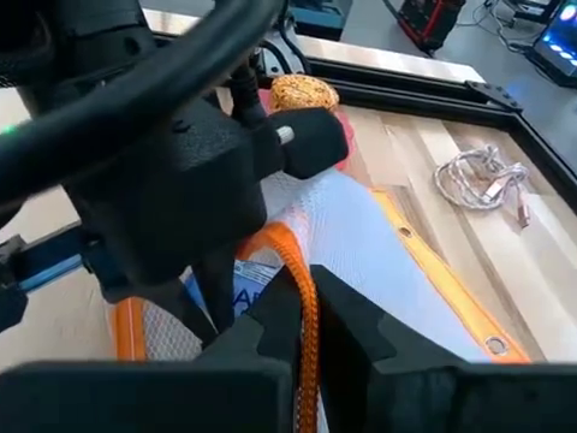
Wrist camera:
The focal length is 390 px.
**how far past the point at x=297, y=117 is the point at x=570, y=251, depth-wise
Answer in millimeters.**
196 mm

**Is the distance from the camera to the point at x=537, y=265 greater than the distance to the point at x=565, y=178?**
No

**Would you say the point at x=69, y=271 lies more than 70 mm from where the camera is?**
Yes

**How far is the point at x=393, y=43 from where the picture was taken in millimeters?**
2794 mm

**Is it more than 700 mm from the camera to the point at x=368, y=181?**
No

**How far would I have to move to get from the point at x=565, y=178 to the point at x=393, y=43 in a straight line in millimeters?**
2671 mm

